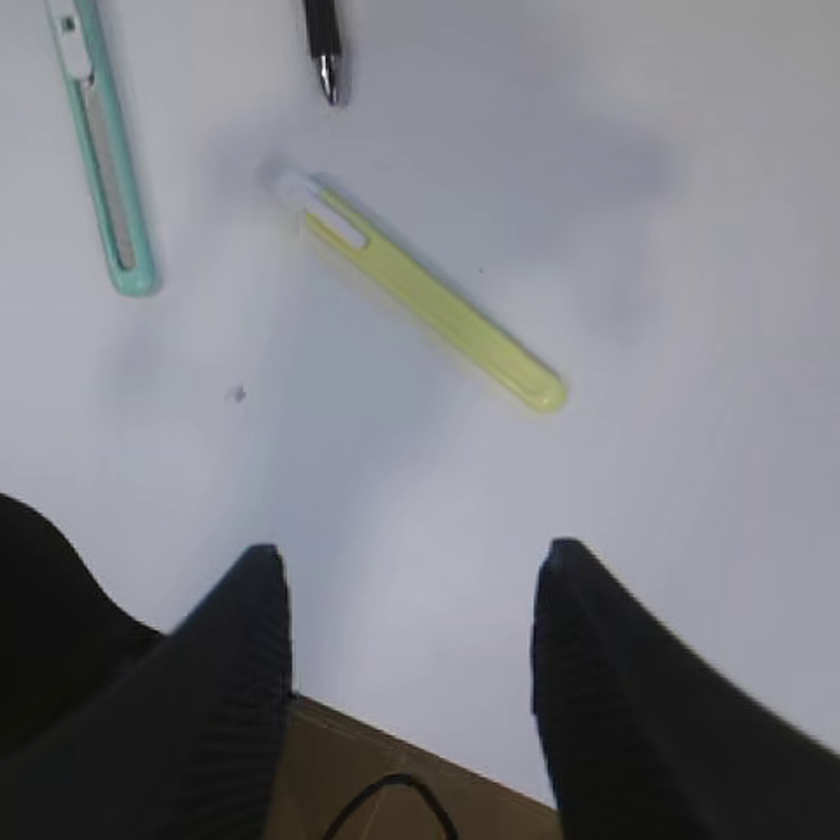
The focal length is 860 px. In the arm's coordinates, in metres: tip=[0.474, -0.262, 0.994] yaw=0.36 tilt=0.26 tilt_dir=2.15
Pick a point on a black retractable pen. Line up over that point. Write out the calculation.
Black retractable pen: pixel (324, 34)
Where the gripper would land: (426, 363)
Offset right in the image ≈ -0.036 m
Offset up in the image ≈ 0.116 m
Image right, in the arm's axes = (cos(yaw), sin(yaw)) = (cos(0.36), sin(0.36)) = (0.936, 0.352)
Image up, in the arm's axes = (-sin(yaw), cos(yaw)) = (-0.352, 0.936)
Move = offset right × image right + offset up × image up = -0.036 × (0.936, 0.352) + 0.116 × (-0.352, 0.936) = (-0.075, 0.096) m
Goal = tip + move = (0.474, -0.262) + (-0.075, 0.096) = (0.399, -0.166) m
Length of the move = √((-0.075)² + 0.096²) = 0.122 m
Lined up before moving (within 0.02 m)? 0.122 ≥ 0.02, so no
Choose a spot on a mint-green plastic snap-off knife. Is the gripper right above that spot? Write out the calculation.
Mint-green plastic snap-off knife: pixel (86, 79)
Where the gripper would land: (426, 363)
Offset right in the image ≈ -0.120 m
Offset up in the image ≈ 0.101 m
Image right, in the arm's axes = (cos(yaw), sin(yaw)) = (cos(0.36), sin(0.36)) = (0.936, 0.352)
Image up, in the arm's axes = (-sin(yaw), cos(yaw)) = (-0.352, 0.936)
Move = offset right × image right + offset up × image up = -0.120 × (0.936, 0.352) + 0.101 × (-0.352, 0.936) = (-0.148, 0.052) m
Goal = tip + move = (0.474, -0.262) + (-0.148, 0.052) = (0.326, -0.210) m
Length of the move = √((-0.148)² + 0.052²) = 0.157 m
Lined up (within 0.02 m)? 0.157 ≥ 0.02, so no
